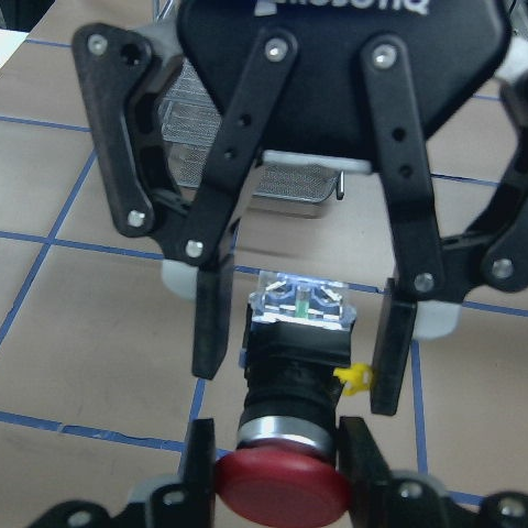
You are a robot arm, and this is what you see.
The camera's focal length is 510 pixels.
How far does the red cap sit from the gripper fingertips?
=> ~3.2 cm
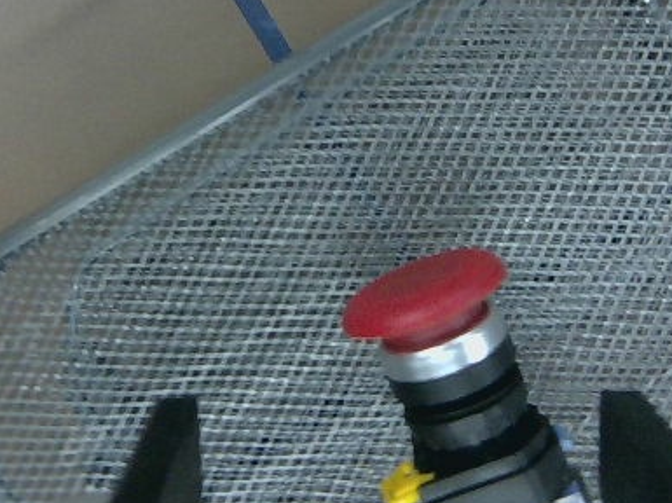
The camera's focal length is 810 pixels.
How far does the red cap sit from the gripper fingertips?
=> ~8.3 cm
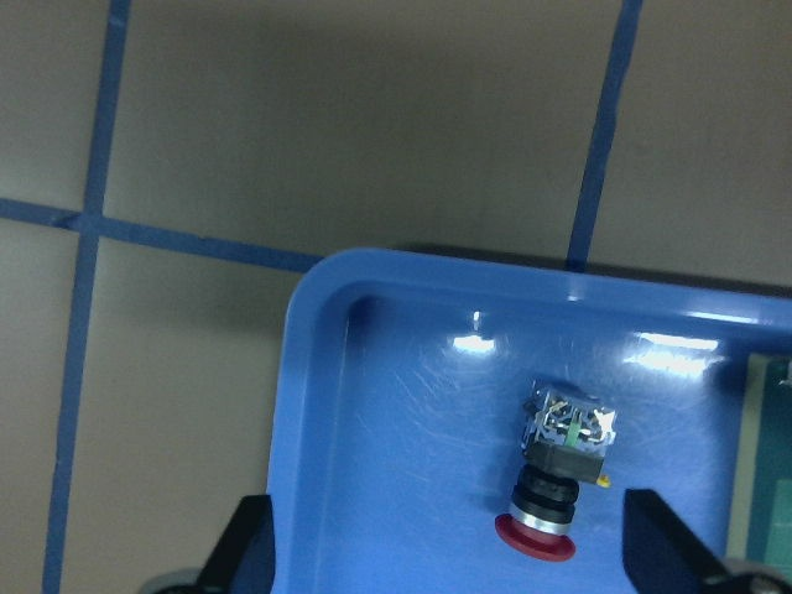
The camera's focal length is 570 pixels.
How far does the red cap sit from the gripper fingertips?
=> ~12.9 cm
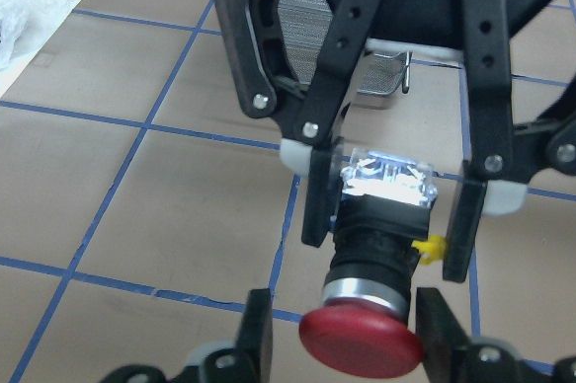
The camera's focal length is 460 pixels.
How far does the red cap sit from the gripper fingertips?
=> ~2.5 cm
